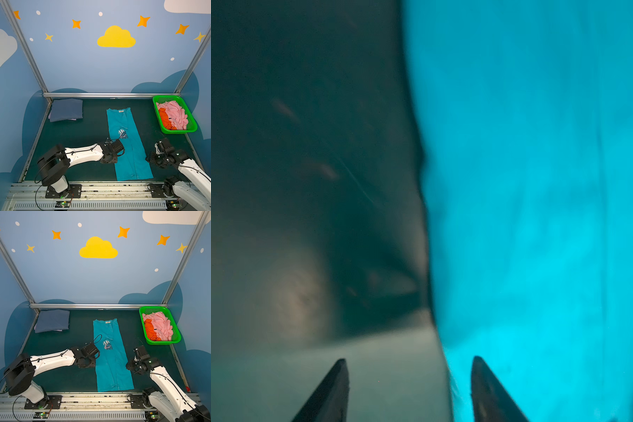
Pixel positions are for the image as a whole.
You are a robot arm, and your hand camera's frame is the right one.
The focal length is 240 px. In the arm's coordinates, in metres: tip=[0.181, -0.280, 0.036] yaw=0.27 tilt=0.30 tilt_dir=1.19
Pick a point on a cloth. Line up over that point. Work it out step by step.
Cloth: pixel (588, 183)
Going straight down, the gripper lands at: (398, 313)
Offset right in the image ~ 0.091 m
Offset up in the image ~ 0.060 m
Image right, in the arm's axes = (cos(yaw), sin(yaw)) = (cos(0.27), sin(0.27)) = (0.964, 0.267)
Image up, in the arm's axes = (-sin(yaw), cos(yaw)) = (-0.267, 0.964)
Move = offset right * image right + offset up * image up = 0.091 * (0.964, 0.267) + 0.060 * (-0.267, 0.964) = (0.072, 0.082) m
Goal = tip + move = (0.181, -0.280) + (0.072, 0.082) = (0.253, -0.198) m
Distance to move = sqrt(0.072**2 + 0.082**2) = 0.109 m
Lined up before the move (within 0.02 m)? 0.109 >= 0.02, so no
